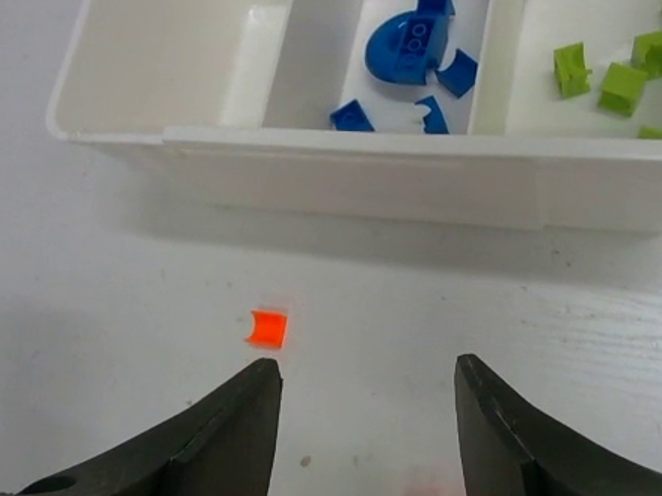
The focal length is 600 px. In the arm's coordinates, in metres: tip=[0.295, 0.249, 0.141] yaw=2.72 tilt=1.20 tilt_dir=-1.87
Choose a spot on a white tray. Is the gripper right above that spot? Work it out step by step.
White tray: pixel (400, 166)
Where the gripper would land: (462, 414)
Error right in the image ~ -0.003 m
Error up in the image ~ 0.080 m
Image right, in the arm's axes = (cos(yaw), sin(yaw)) = (cos(2.72), sin(2.72)) = (-0.912, 0.409)
Image up, in the arm's axes = (-sin(yaw), cos(yaw)) = (-0.409, -0.912)
Move = error right * image right + error up * image up = -0.003 * (-0.912, 0.409) + 0.080 * (-0.409, -0.912) = (-0.030, -0.074) m
Target = tip + move = (0.295, 0.249) + (-0.030, -0.074) = (0.265, 0.175) m
Length of the move = sqrt((-0.030)**2 + (-0.074)**2) = 0.080 m
Lined up (within 0.02 m)? 0.080 >= 0.02, so no
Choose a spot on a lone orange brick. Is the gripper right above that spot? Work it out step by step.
Lone orange brick: pixel (267, 327)
Where the gripper would land: (462, 414)
Error right in the image ~ -0.093 m
Error up in the image ~ 0.046 m
Image right, in the arm's axes = (cos(yaw), sin(yaw)) = (cos(2.72), sin(2.72)) = (-0.912, 0.409)
Image up, in the arm's axes = (-sin(yaw), cos(yaw)) = (-0.409, -0.912)
Move = error right * image right + error up * image up = -0.093 * (-0.912, 0.409) + 0.046 * (-0.409, -0.912) = (0.066, -0.080) m
Target = tip + move = (0.295, 0.249) + (0.066, -0.080) = (0.361, 0.169) m
Length of the move = sqrt(0.066**2 + (-0.080)**2) = 0.104 m
Lined up (within 0.02 m)? 0.104 >= 0.02, so no
